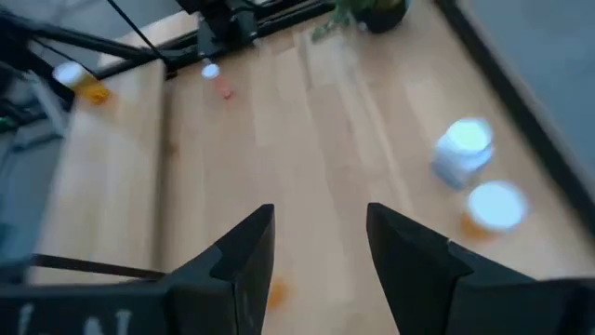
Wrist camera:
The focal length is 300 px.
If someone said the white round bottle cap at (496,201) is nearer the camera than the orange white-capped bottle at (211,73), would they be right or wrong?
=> Right
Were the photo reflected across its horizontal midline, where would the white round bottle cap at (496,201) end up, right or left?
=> Right
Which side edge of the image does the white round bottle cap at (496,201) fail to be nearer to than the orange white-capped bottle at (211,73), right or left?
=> Left
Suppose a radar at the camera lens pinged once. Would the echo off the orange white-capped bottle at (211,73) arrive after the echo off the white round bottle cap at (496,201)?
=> Yes
